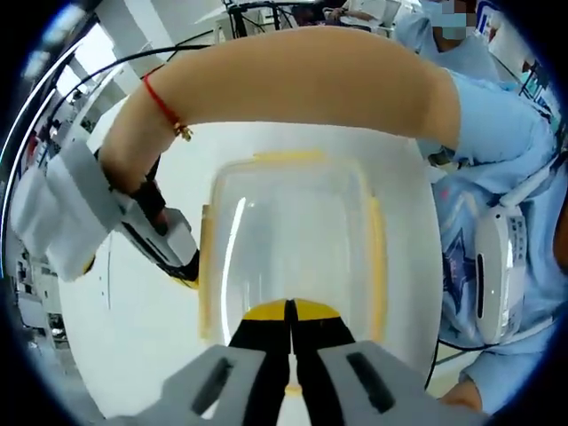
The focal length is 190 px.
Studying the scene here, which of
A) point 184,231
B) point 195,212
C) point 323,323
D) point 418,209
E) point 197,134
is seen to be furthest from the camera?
point 197,134

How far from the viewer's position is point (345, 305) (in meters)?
0.182

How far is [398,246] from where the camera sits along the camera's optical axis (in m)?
0.196

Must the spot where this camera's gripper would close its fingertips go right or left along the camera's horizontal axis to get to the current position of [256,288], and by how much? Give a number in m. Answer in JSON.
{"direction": "left", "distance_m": 0.033}

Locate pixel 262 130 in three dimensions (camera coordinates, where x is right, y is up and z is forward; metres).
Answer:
(-0.041, 0.126, 0.270)

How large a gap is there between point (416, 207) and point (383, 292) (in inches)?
4.67

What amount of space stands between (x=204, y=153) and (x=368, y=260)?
11.11 inches

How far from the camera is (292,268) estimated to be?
198 mm

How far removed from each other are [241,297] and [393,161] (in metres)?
0.266

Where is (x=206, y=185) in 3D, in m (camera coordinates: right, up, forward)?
(-0.120, 0.040, 0.252)

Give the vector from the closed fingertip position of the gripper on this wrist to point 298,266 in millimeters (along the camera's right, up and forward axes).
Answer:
(14, -9, 74)

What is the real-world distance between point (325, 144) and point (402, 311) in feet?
0.801

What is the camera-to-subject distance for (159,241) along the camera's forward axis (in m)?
0.101

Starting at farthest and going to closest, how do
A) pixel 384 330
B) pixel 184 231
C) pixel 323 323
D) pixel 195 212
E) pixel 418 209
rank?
pixel 195 212 → pixel 418 209 → pixel 384 330 → pixel 184 231 → pixel 323 323

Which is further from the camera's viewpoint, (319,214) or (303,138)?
(303,138)

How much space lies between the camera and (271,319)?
0.266 feet

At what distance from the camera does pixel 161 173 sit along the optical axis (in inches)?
10.78

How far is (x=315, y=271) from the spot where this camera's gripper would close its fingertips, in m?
0.081

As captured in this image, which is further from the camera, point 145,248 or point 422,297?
point 422,297

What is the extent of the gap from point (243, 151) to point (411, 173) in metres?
0.247

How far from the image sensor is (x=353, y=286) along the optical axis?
0.187 metres

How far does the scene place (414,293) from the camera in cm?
17.5

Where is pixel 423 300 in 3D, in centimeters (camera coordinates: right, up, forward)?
(17.0, -11.1, 17.0)

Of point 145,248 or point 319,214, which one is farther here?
point 319,214

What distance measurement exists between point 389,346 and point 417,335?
1.68 inches

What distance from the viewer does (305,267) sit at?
19.9 cm

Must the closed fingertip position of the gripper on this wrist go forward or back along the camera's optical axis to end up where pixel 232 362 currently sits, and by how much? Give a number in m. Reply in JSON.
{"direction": "back", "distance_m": 0.078}
